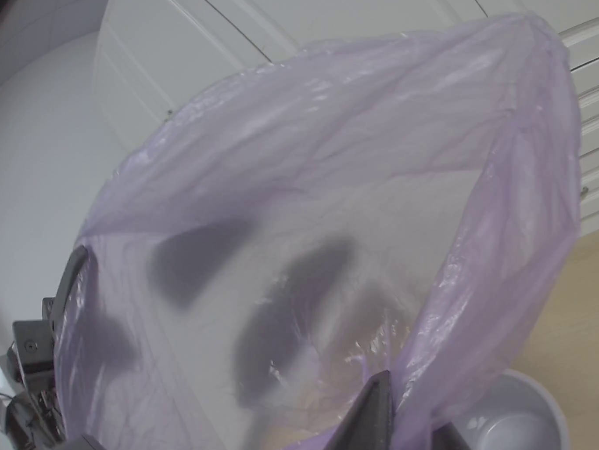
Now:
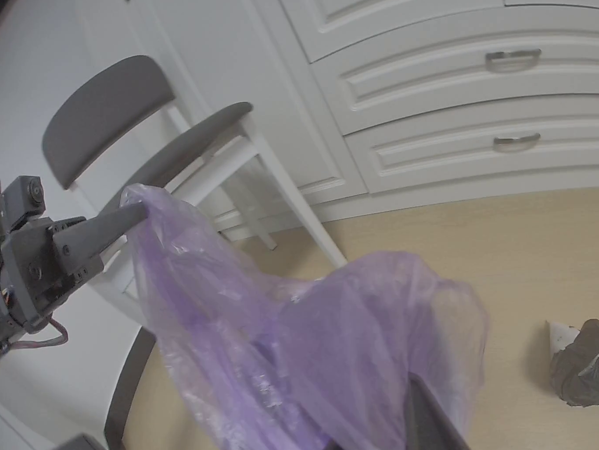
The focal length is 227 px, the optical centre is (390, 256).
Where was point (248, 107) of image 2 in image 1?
[353, 239]
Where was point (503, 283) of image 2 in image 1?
[584, 330]
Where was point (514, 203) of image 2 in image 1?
[579, 248]
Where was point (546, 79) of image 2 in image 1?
[583, 141]
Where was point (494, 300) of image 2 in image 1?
[579, 347]
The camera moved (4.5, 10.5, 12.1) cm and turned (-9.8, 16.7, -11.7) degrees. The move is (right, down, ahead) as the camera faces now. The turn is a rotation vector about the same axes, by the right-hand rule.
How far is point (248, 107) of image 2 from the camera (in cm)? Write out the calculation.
Same point in image 1: (353, 239)
Lens distortion: too large to triangulate
Depth by eye ≈ 29.3 cm
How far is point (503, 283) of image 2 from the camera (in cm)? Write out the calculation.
Same point in image 1: (584, 330)
Lens distortion: too large to triangulate
Depth by eye ≈ 42.1 cm
